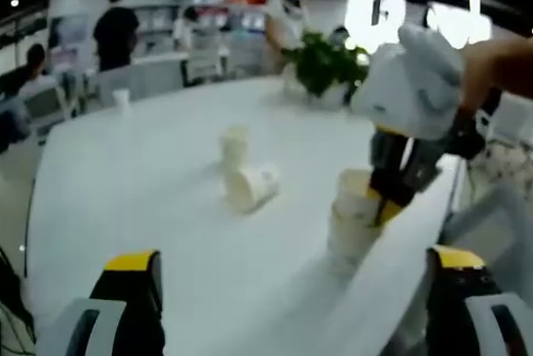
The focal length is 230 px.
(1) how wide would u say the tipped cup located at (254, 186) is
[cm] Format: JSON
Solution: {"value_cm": 8.6}
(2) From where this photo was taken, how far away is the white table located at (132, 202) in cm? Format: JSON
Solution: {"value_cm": 47.5}
